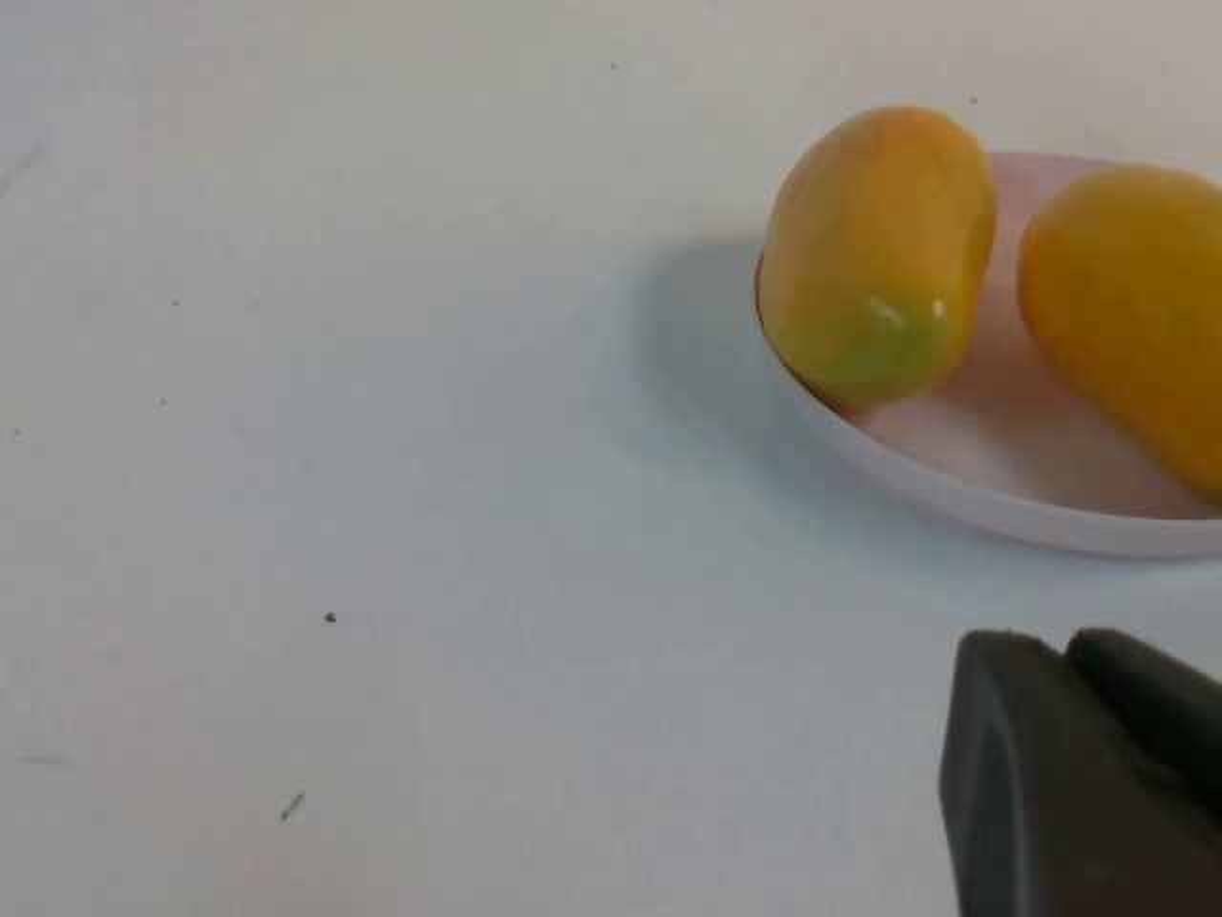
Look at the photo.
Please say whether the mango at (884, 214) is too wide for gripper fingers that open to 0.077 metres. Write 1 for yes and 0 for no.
0
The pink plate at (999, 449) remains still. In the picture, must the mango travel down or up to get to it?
down
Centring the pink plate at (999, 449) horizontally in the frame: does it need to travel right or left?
left
